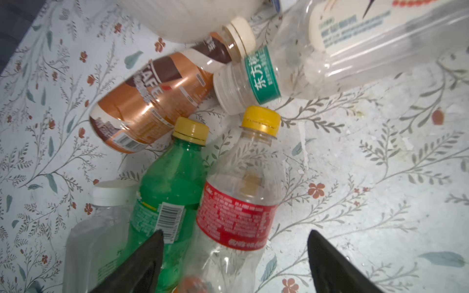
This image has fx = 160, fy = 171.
Looking through the camera, the red-labelled bottle @ (238, 218) is about 11 cm away.
The forward distance from the fingertips along the approach axis to the green bottle @ (167, 193) is 4 cm.
In the photo, the green bottle @ (167, 193) is found to the left of the gripper.
